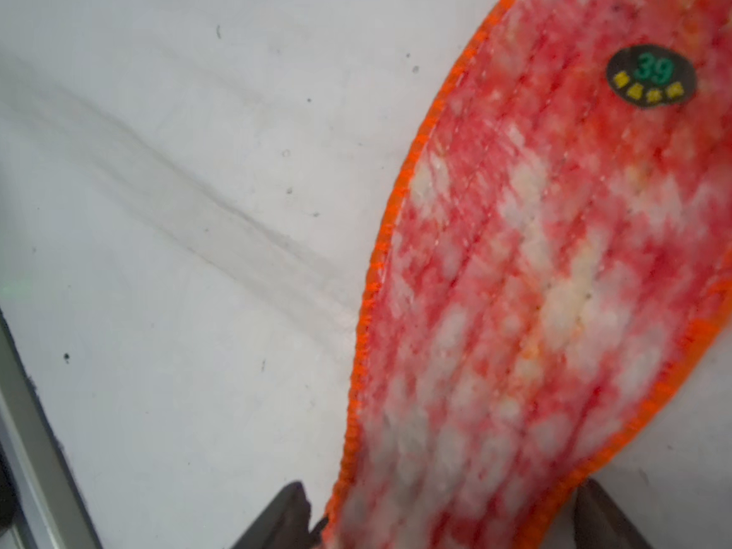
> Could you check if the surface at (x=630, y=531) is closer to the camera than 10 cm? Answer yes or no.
yes
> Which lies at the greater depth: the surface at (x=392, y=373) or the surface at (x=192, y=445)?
surface at (x=192, y=445)
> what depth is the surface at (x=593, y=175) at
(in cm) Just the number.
8.0
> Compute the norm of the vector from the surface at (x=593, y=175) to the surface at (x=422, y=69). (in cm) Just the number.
5.2
